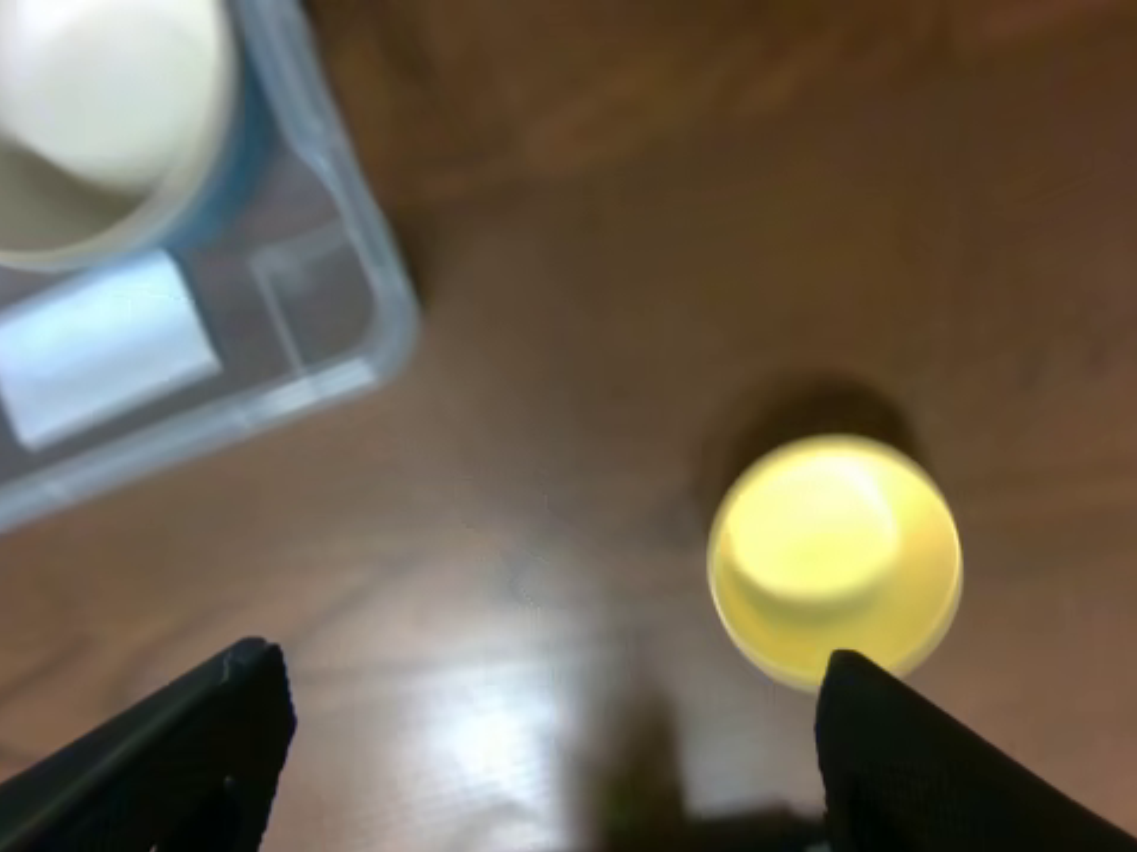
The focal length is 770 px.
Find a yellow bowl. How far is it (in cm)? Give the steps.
Pixel: (831, 539)
Edges: (709, 582), (957, 536)
Span in the image = √((957 - 709)² + (582 - 536)²) = 252 px
Physical span ≈ 12.3 cm
Distance from the camera = focal length × physical span / span in the image = 770 × 12.3 / 252 = 37.6 cm
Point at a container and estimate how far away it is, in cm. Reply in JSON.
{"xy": [229, 334], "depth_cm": 41.7}
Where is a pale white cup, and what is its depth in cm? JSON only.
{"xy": [51, 105], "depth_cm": 37.6}
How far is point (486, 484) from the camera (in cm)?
41.9
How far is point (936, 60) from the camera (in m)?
0.386
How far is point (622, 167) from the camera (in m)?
0.400
